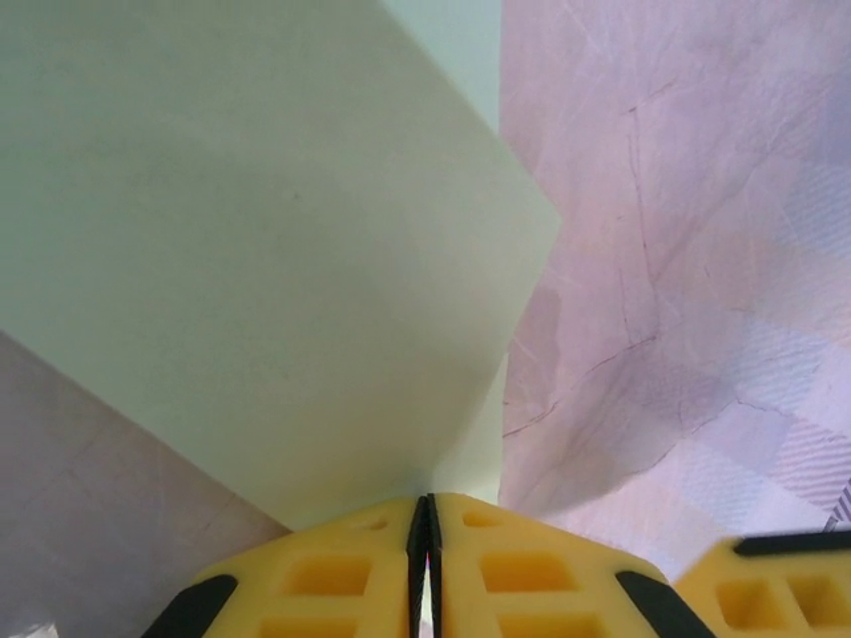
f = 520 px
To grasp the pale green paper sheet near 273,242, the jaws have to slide left.
